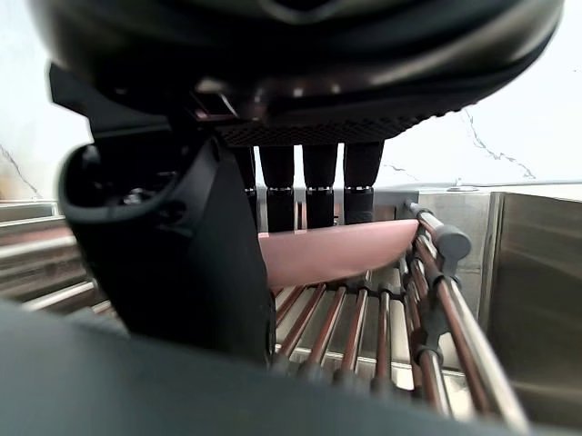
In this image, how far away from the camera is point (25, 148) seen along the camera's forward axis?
2.145 feet

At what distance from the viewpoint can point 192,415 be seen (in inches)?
1.43

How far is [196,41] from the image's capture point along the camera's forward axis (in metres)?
0.043

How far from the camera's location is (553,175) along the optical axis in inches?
15.03

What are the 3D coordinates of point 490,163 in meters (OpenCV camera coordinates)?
(0.285, -0.085, 0.401)

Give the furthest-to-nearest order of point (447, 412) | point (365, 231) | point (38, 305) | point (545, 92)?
point (545, 92)
point (38, 305)
point (365, 231)
point (447, 412)

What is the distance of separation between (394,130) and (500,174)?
0.422 meters

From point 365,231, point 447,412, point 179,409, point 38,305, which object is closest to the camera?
point 179,409

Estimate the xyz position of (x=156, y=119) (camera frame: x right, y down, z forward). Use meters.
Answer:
(-0.027, -0.020, 0.053)

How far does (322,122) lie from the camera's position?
6.5 centimetres

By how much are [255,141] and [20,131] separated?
34.51 inches

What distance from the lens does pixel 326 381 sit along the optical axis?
8.3cm

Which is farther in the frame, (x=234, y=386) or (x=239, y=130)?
(x=239, y=130)

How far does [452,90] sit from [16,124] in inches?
36.95

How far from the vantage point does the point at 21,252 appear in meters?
0.172

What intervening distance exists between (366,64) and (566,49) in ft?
1.670

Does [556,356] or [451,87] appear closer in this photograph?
[451,87]

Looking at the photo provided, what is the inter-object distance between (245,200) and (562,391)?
0.240 metres

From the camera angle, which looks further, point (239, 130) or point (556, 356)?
point (556, 356)

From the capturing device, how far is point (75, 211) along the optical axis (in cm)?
4.5

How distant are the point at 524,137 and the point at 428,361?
1.460 feet

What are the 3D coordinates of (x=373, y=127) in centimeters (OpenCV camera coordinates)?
(2.1, -2.6, 7.5)

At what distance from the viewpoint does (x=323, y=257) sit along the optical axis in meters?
0.112
